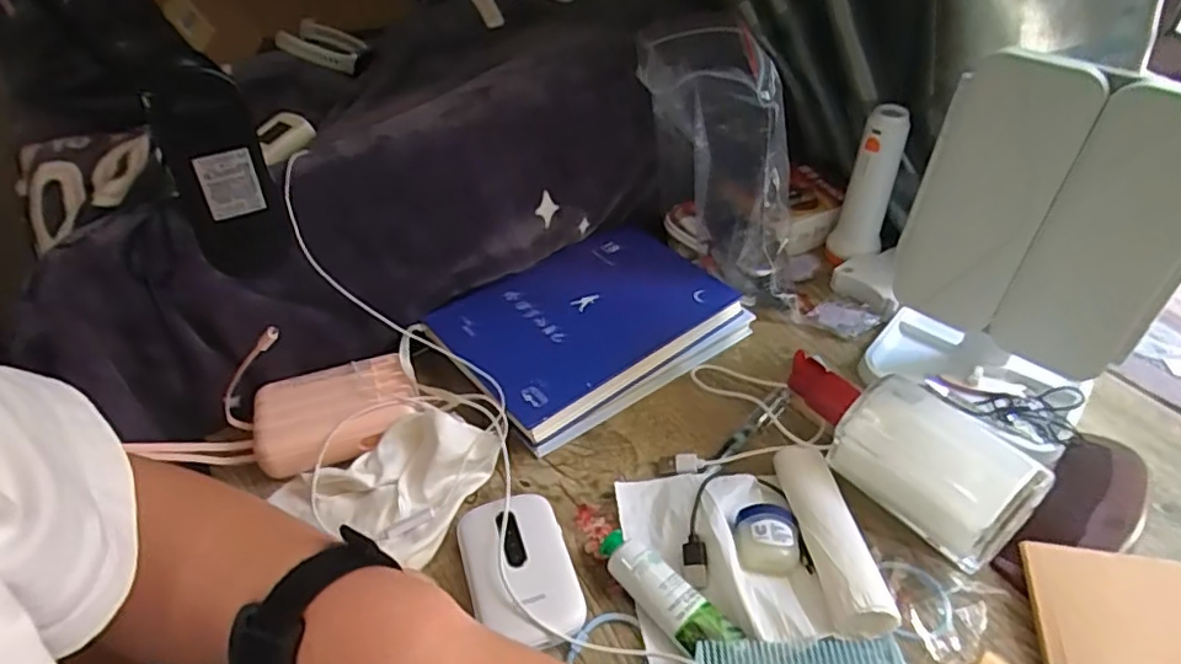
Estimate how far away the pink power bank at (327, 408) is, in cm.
47.1
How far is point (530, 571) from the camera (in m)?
0.386
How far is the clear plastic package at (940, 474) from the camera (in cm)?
40.8
